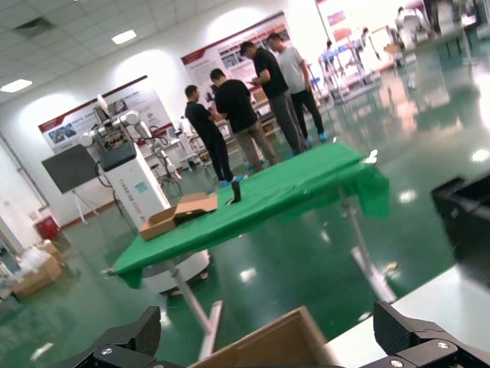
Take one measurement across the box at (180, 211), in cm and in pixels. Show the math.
True span ≈ 43.1 cm
Edge pixels: (139, 231), (215, 195)
Apparent span = sqrt((215 - 139)^2 + (231 - 195)^2) = 84 px
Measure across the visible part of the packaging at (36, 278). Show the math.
True span ≈ 25.6 cm
Edge pixels: (32, 272), (42, 288)
Apparent span = sqrt((42 - 32)^2 + (288 - 272)^2) = 19 px
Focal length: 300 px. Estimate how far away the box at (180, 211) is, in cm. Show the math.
Distance from the camera = focal length * true span / apparent span = 300 * 43.1 / 84 = 153.9 cm
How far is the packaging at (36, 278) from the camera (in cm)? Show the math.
Distance from the camera = focal length * true span / apparent span = 300 * 25.6 / 19 = 404.2 cm
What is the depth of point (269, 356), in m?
0.365
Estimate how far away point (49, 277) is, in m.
4.012
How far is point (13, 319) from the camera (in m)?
3.448
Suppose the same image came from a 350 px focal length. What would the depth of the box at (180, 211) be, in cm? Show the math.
Distance from the camera = focal length * true span / apparent span = 350 * 43.1 / 84 = 179.6 cm
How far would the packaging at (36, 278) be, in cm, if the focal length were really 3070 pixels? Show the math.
Distance from the camera = focal length * true span / apparent span = 3070 * 25.6 / 19 = 4136.4 cm
